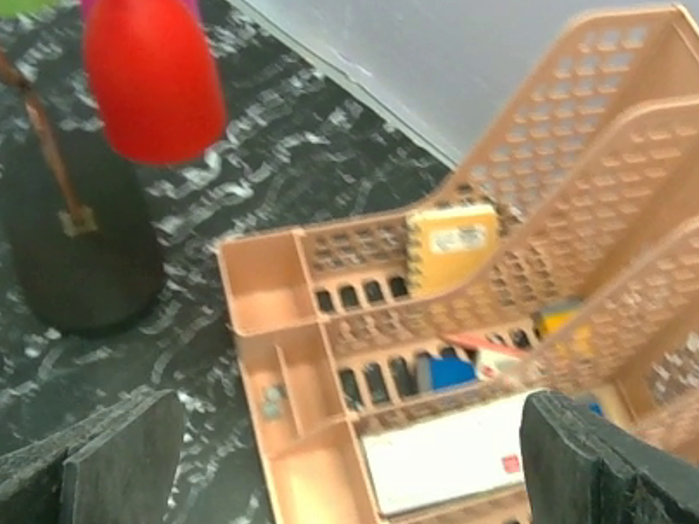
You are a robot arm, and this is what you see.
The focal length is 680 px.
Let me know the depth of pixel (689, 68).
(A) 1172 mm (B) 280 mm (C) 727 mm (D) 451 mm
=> (D) 451 mm
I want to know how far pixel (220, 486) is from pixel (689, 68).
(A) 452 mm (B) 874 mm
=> (A) 452 mm
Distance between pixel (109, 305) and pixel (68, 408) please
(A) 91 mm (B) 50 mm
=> (A) 91 mm
